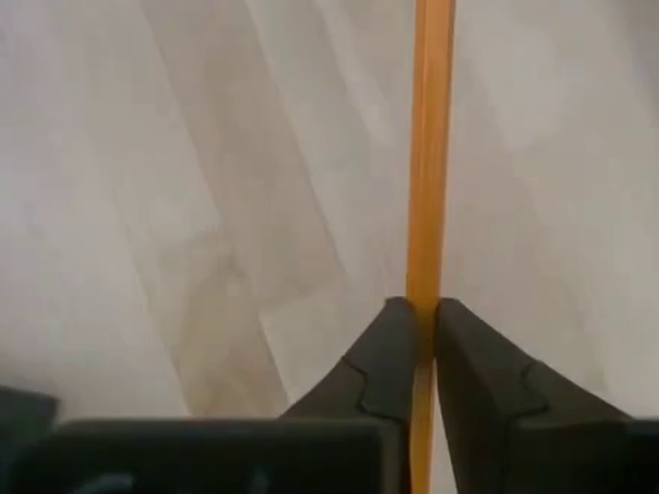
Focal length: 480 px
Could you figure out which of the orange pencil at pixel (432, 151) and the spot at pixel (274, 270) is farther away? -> It would be the spot at pixel (274, 270).
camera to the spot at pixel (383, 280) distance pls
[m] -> 0.227 metres or so.
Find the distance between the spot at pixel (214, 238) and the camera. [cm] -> Roughly 23.8 centimetres from the viewpoint.
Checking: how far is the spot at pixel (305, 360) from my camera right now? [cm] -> Roughly 23.0 centimetres from the viewpoint.
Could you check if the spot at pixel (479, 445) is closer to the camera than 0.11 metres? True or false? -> true
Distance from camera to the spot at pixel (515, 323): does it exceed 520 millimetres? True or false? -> false
